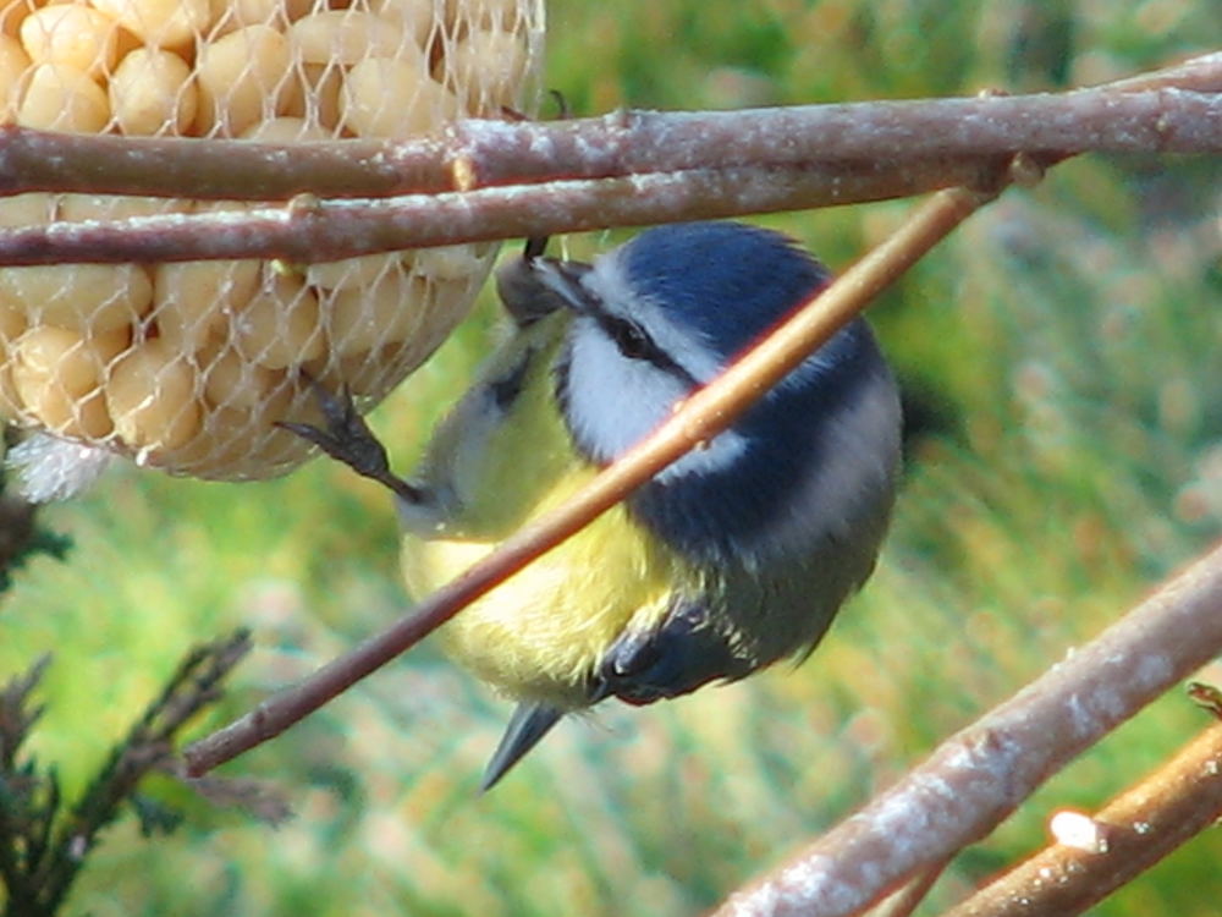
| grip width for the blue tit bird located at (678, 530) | 56 mm |
